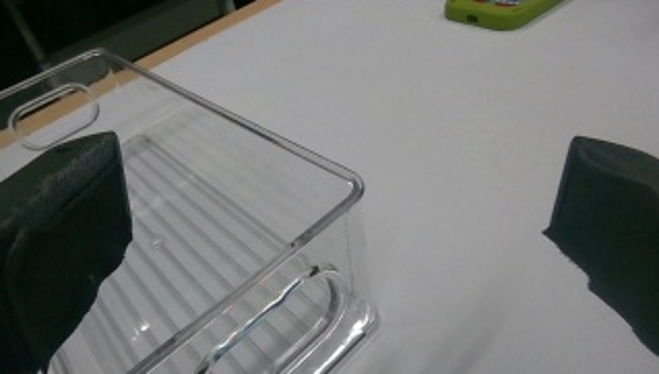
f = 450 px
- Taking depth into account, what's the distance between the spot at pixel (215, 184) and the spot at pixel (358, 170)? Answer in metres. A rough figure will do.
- 0.09 m
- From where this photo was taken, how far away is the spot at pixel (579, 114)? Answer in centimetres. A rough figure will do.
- 27 cm
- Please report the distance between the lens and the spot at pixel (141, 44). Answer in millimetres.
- 1693 mm
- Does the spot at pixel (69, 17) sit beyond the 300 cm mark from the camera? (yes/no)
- no
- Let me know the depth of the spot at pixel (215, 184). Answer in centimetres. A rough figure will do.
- 28 cm
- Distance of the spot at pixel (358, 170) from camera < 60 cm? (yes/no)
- yes
